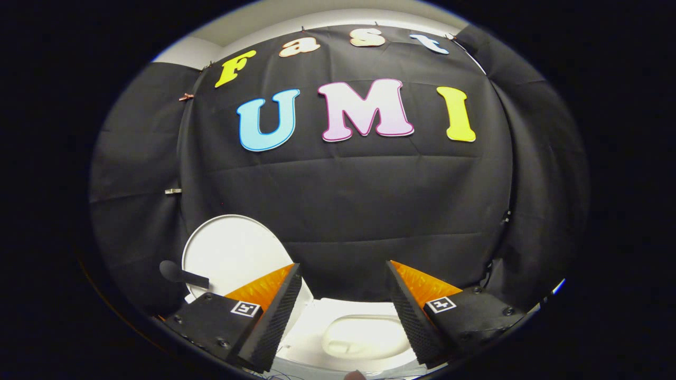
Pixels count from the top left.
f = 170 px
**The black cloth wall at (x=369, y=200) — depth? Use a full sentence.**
The black cloth wall at (x=369, y=200) lies at roughly 674 mm from the camera.

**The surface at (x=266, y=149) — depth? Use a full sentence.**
The surface at (x=266, y=149) lies at roughly 680 mm from the camera.

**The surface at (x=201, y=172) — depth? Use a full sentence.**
The surface at (x=201, y=172) lies at roughly 738 mm from the camera.

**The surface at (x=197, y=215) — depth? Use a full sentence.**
The surface at (x=197, y=215) lies at roughly 775 mm from the camera.

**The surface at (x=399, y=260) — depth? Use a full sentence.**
The surface at (x=399, y=260) lies at roughly 703 mm from the camera.

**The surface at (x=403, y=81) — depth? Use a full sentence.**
The surface at (x=403, y=81) lies at roughly 562 mm from the camera.

